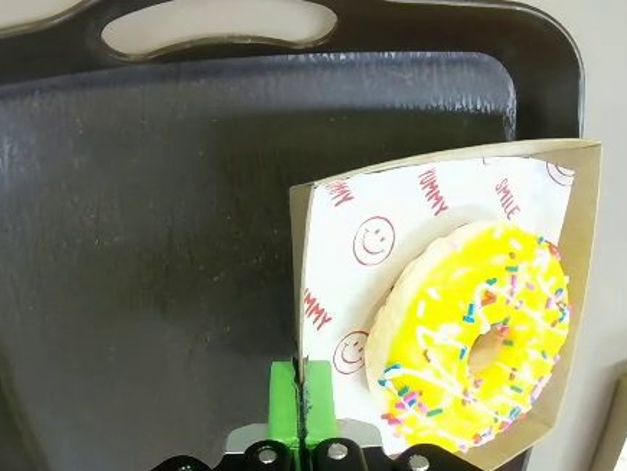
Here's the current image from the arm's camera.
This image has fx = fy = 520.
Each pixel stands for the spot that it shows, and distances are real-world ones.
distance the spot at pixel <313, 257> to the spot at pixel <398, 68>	10 centimetres
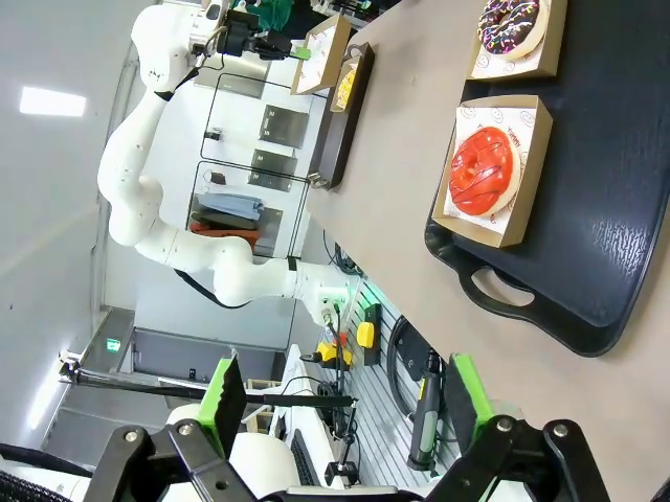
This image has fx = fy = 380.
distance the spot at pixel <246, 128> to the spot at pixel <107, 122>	163 centimetres
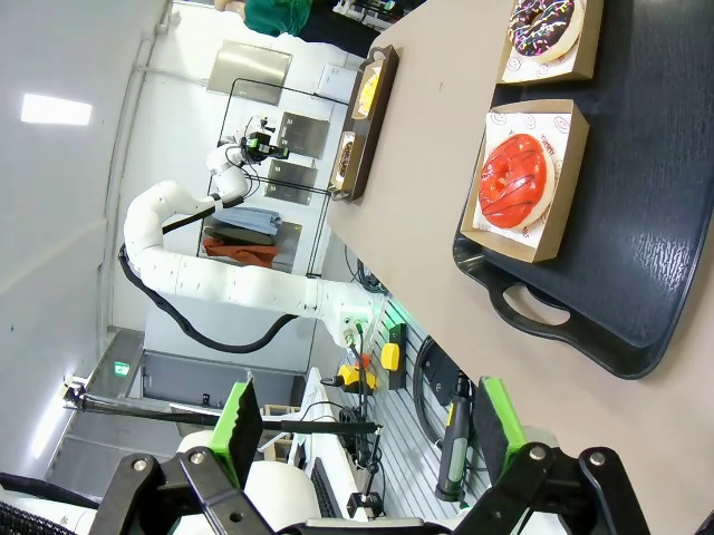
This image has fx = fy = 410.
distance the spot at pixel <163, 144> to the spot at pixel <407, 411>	421 centimetres
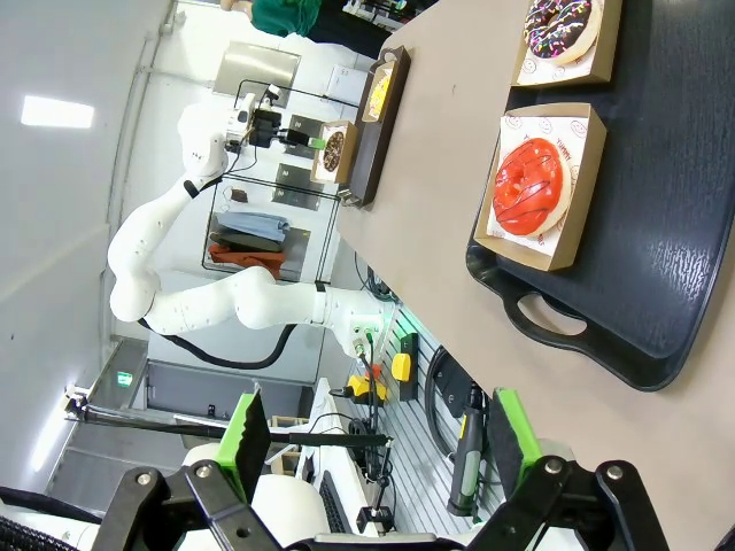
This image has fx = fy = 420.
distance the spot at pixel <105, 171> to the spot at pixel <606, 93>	418 centimetres
